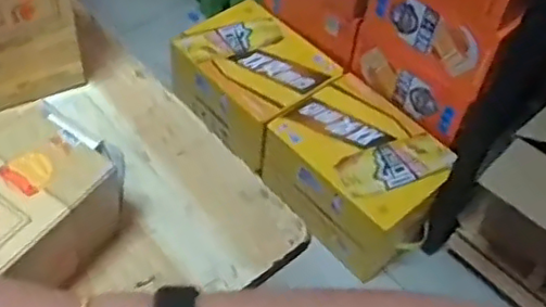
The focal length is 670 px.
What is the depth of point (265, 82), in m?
1.25
